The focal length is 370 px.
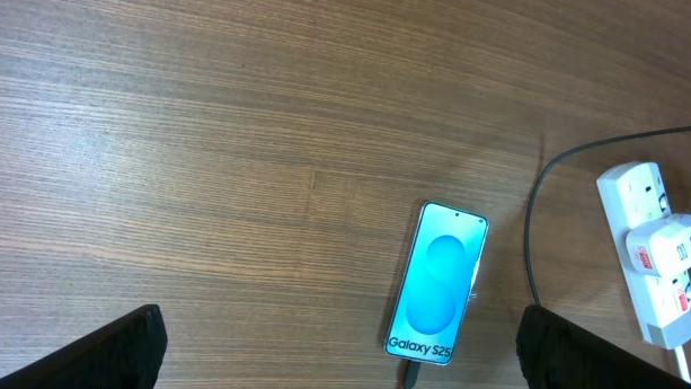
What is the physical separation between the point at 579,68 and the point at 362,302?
33.0 centimetres

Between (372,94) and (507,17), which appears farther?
(507,17)

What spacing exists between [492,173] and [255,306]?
255mm

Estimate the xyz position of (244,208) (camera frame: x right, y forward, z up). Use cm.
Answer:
(-8.5, 30.6, -1.1)

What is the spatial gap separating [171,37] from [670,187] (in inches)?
21.25

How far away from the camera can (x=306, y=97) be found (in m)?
0.315

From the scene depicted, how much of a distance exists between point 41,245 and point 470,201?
1.186ft

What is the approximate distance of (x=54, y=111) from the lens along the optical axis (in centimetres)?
27.1

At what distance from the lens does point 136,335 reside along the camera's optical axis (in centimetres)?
8.2

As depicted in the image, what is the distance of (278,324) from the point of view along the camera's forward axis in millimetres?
316

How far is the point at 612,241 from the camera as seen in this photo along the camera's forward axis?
0.399 m

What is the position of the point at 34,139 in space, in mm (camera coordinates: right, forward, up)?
(-231, 269, 41)

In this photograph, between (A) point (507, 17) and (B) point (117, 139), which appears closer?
(B) point (117, 139)

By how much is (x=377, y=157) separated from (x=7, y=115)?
284 millimetres

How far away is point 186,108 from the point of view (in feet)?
0.960

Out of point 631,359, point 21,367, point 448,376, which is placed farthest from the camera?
point 448,376

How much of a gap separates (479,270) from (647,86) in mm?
286

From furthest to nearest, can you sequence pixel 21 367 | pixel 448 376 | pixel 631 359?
1. pixel 448 376
2. pixel 21 367
3. pixel 631 359

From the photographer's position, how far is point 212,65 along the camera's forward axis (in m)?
0.296

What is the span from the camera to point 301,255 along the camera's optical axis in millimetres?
319

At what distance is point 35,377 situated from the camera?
2.31 inches

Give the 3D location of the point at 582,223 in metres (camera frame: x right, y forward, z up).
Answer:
(0.253, 0.388, -0.031)
